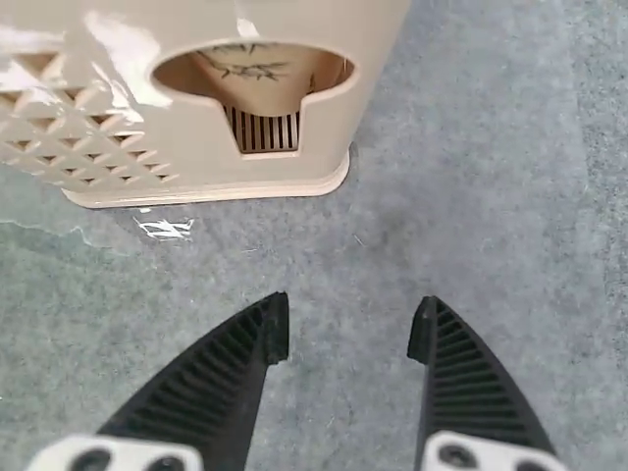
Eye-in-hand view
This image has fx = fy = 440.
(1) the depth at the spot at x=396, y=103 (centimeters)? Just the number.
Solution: 24.4
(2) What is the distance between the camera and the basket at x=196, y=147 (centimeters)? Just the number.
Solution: 15.7
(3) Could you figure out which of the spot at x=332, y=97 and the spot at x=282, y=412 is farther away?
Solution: spot at x=282, y=412
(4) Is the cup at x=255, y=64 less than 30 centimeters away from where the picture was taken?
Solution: Yes
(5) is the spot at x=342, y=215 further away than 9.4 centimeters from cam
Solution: Yes
